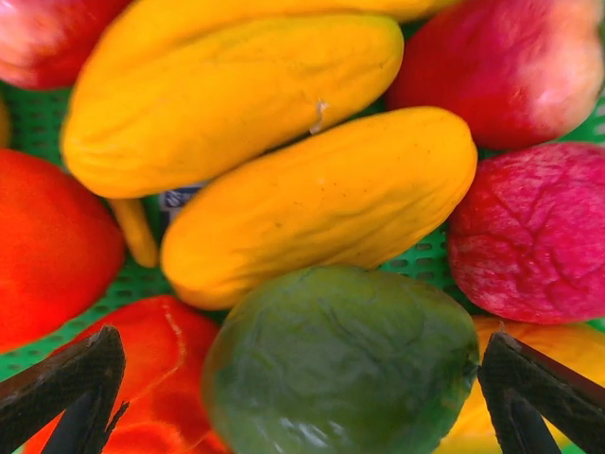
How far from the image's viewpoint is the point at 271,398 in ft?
0.285

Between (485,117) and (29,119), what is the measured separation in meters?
0.193

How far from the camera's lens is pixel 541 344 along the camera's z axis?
13.4 cm

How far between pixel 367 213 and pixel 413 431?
0.061 meters

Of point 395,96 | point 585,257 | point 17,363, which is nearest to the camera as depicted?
point 585,257

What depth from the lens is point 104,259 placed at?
14.0 centimetres

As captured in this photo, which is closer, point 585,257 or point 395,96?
point 585,257

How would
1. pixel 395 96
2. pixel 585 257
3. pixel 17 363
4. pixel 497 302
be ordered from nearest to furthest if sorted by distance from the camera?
pixel 585 257 < pixel 497 302 < pixel 395 96 < pixel 17 363

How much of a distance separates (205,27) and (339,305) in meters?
0.106

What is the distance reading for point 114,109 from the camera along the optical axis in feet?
0.375

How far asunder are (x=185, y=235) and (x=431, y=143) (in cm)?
8.6

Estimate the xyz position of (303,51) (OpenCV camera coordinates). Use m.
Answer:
(0.001, -0.057, 0.123)

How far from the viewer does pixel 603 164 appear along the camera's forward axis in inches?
4.30

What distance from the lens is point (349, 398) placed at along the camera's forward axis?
83 mm

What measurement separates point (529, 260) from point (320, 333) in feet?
0.234

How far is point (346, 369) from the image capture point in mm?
85

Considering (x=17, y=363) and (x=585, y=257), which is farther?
(x=17, y=363)

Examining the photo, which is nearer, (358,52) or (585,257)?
(585,257)

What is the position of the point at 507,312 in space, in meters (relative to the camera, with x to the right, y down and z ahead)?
(0.072, 0.031, 0.129)

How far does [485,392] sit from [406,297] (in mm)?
29

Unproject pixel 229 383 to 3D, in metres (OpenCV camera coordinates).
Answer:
(-0.018, 0.040, 0.094)

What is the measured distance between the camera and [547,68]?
11.4 centimetres

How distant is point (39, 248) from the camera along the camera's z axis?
118 millimetres
